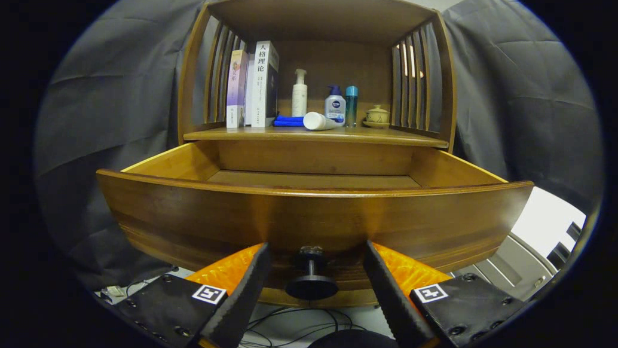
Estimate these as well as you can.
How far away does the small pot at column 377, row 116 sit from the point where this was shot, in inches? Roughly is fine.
It's about 21 in away.
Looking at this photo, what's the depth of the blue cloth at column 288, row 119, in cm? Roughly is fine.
I'd estimate 49 cm.
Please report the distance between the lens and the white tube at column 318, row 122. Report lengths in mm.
About 371 mm from the camera.
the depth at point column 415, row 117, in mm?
That's 452 mm.
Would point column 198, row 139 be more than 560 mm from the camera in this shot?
No.
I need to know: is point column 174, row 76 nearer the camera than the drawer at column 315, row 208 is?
No.
